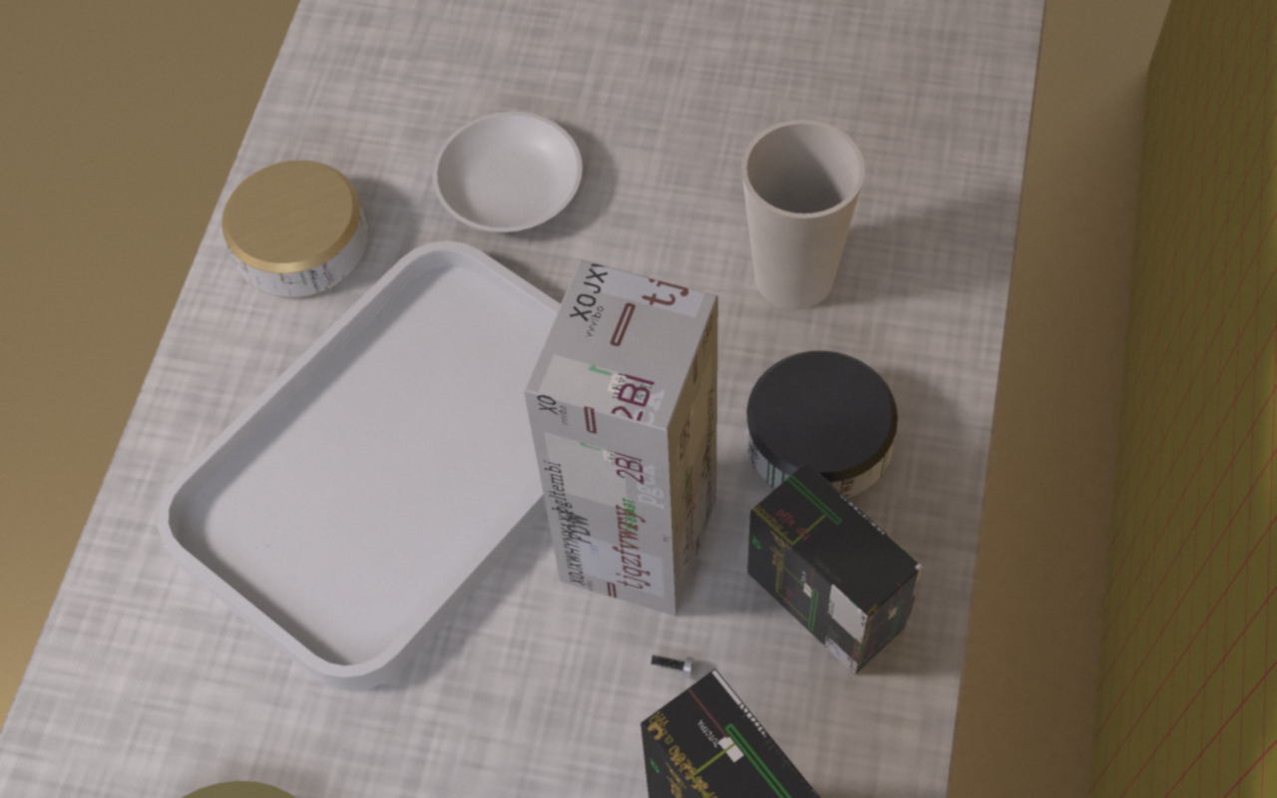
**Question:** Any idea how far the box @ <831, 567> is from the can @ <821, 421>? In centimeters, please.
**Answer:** Close to 11.8 centimeters.

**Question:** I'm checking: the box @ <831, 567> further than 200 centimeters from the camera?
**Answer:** No

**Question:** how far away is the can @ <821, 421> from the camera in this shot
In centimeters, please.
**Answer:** Roughly 93.8 centimeters.

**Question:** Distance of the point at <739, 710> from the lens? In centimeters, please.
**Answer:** The point at <739, 710> sits about 71.9 centimeters away.

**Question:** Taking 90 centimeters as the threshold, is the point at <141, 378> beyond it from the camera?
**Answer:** Yes

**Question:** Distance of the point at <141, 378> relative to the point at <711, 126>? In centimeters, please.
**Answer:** It's about 98.4 centimeters.

